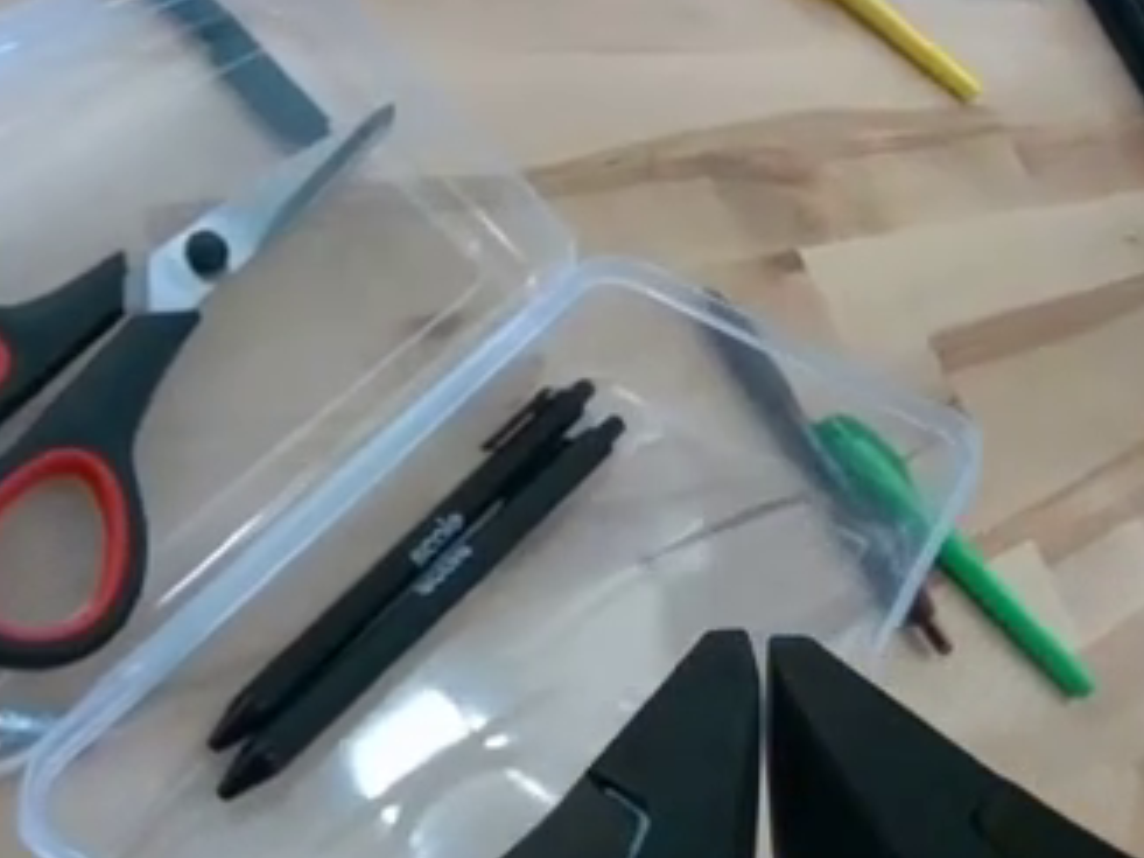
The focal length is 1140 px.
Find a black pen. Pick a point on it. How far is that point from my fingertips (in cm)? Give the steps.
Where the fingertips would meet: at (762, 683), depth ≈ 11.0 cm
Black pen: at (474, 558), depth ≈ 29.6 cm
Forward = object depth − fingertip depth = 29.6 − 11.0 = 18.6 cm
Right of the fingertips ≈ -5.8 cm
Down from the fingertips ≈ 0.0 cm
Straight-line distance = √(forward² + right² + down²) = √(18.6² + (-5.8)² + 0.0²) = 19.5 cm
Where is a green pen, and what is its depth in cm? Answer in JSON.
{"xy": [851, 443], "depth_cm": 39.0}
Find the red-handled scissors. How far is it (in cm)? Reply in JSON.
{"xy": [36, 334], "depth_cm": 25.1}
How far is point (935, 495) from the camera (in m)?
0.411
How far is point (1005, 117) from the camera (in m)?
0.548
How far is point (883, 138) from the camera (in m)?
0.485
